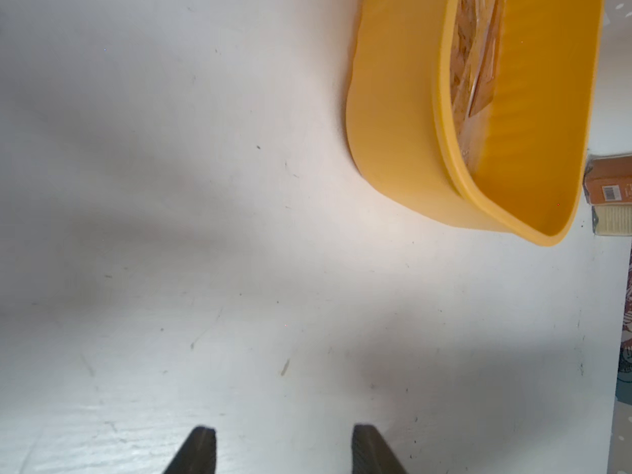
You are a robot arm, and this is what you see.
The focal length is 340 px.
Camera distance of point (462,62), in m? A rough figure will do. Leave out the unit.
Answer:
0.25
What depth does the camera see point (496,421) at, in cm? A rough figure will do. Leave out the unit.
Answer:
32
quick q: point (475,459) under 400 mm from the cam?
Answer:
yes
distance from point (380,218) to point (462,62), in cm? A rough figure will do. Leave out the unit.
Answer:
12
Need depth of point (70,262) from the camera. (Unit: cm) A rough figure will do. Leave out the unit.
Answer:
11
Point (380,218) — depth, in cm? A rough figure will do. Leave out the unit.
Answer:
21
